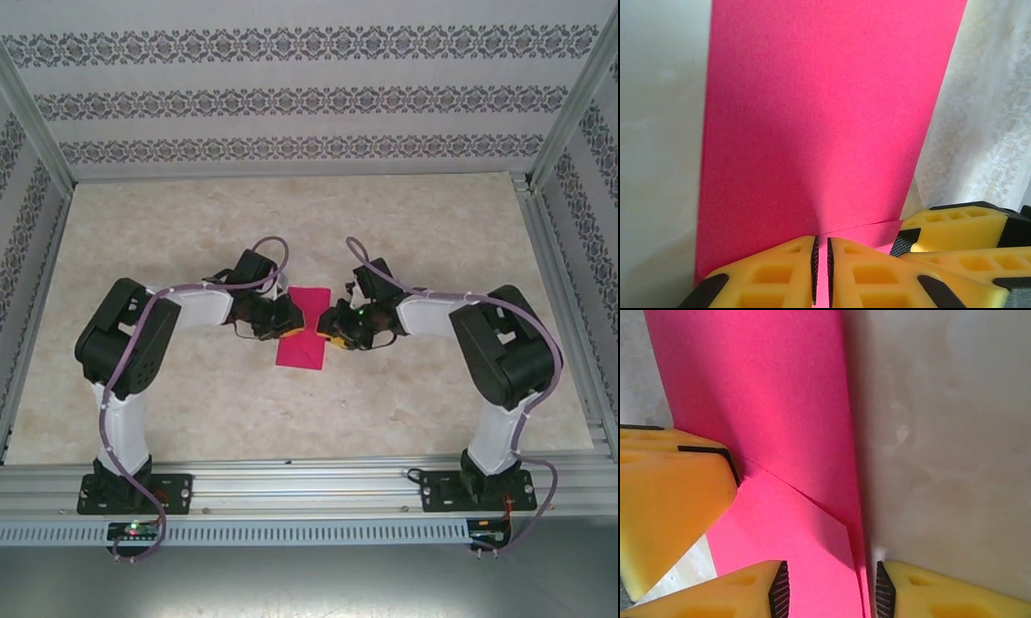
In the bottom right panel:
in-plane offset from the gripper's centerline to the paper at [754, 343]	left 2.0 centimetres / up 5.2 centimetres
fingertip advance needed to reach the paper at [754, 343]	2.6 centimetres
